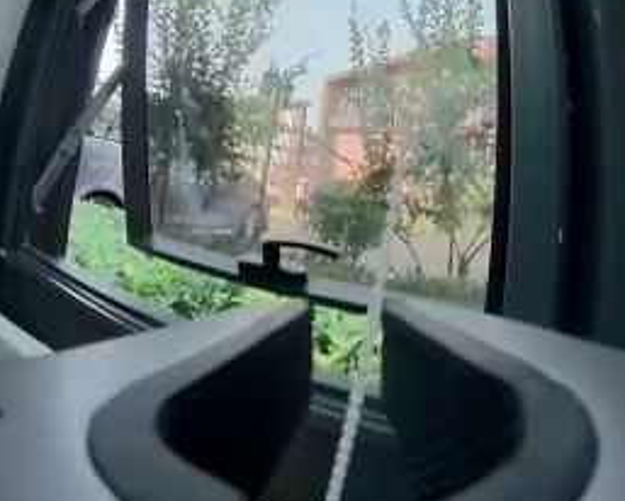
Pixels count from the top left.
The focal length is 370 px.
Is the surface at (120, 307) or is the surface at (604, 239) the farther one from the camera?

surface at (120, 307)

Give me the range from the camera to the surface at (203, 20). Use cm. Digits only.

52.1

depth of the surface at (310, 169)
Use cm. Digits only.

51.2

